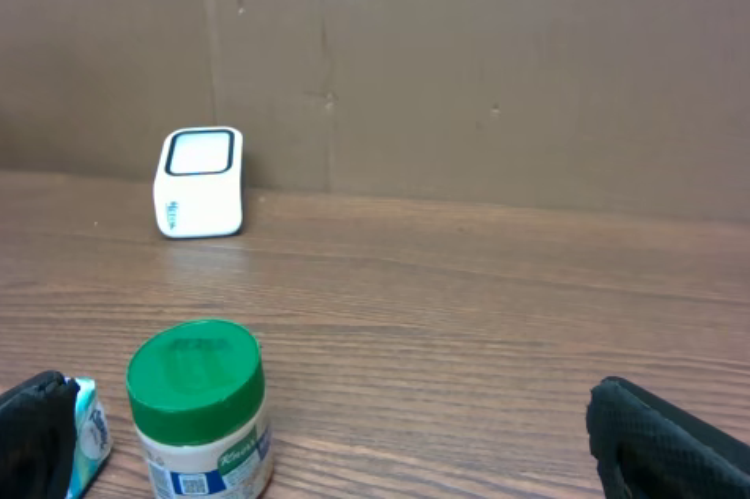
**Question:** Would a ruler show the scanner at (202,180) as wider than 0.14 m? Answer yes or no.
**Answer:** no

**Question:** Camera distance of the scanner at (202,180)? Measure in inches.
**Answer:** Its depth is about 21.1 in.

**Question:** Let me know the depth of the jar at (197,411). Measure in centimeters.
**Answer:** Maybe 22.7 cm.

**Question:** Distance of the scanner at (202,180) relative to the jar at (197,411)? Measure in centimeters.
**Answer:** About 34.4 cm.

